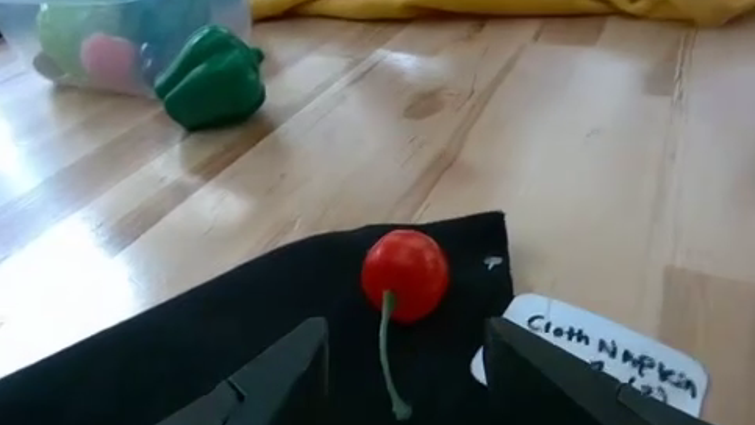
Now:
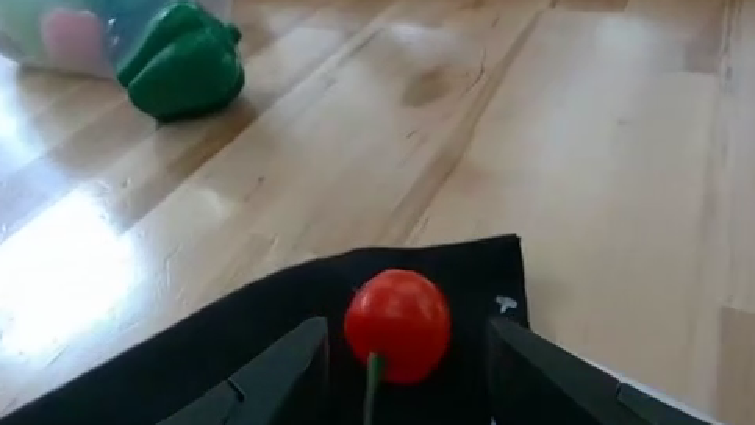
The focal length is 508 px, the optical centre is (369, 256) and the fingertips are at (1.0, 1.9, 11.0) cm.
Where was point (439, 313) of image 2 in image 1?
[440, 265]
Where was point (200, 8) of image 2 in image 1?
[230, 33]
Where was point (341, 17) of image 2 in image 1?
[347, 48]
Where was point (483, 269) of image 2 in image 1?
[475, 237]
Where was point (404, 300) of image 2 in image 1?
[411, 251]
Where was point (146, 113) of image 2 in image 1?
[176, 123]
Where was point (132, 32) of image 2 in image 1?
[164, 55]
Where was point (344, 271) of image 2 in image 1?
[359, 239]
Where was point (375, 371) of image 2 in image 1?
[388, 303]
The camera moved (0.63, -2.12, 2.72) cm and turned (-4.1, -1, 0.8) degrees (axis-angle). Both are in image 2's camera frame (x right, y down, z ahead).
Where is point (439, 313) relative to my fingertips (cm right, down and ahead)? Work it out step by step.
In image 1: (440, 265)
Lens distortion: small
Without the rotation = (440, 265) rotated by (4.1, 1, -0.8) degrees = (449, 228)
Parallax in y = 228 - 313 = -85 px
Pixels from centre = 228 - 256 = -28 px
Depth = (focal length × move down - pixels from centre × move ahead) / parallax = (508 × (-2.12) - (-28) × 2.72) / (-85) = (-1076.96 - (-76.16)) / (-85) = -1000.8 / (-85) = 11.8 cm
Right of the camera = (x - centre x) × depth / focal length = (439 - 369) × 11.8 / 508 = 1.6 cm
Down from the camera = (y - centre y) × depth / focal length = (313 - 256) × 11.8 / 508 = 1.3 cm
From the fingertips = (right, down, depth) - fingertips = (1.6, 1.3, 11.8) - (1.0, 1.9, 11.0) = (0.6, -0.6, 0.8) cm
Between the fingers? maybe
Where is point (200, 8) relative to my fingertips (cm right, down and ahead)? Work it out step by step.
In image 1: (230, 33)
Lens distortion: small
Without the rotation = (230, 33) rotated by (4.1, 1, -0.8) degrees = (231, -9)
Parallax in x = 231 - 200 = 31 px
Pixels from centre = 231 - 369 = -138 px
Depth = (focal length × move right - pixels from centre × move ahead) / parallax = (508 × 0.63 - (-138) × 2.72) / 31 = (320.04 - (-375.36)) / 31 = 695.4 / 31 = 22.4 cm
Right of the camera ≈ -7.5 cm
Down from the camera ≈ -11.1 cm
From the fingertips = (right, down, depth) - fingertips = (-7.5, -11.1, 22.4) - (1.0, 1.9, 11.0) = (-8.5, -13.0, 11.4) cm
Between the fingers? no
